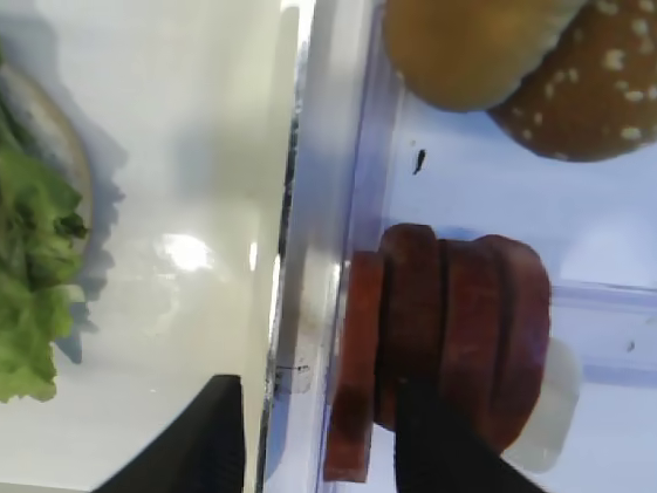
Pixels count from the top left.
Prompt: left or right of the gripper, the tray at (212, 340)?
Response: left

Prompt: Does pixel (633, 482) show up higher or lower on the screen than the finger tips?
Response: lower

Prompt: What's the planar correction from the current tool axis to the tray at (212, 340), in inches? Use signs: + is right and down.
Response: (-1.5, 1.0)

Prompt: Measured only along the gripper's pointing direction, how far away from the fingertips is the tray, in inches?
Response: 3.1

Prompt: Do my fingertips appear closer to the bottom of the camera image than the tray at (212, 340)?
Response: yes

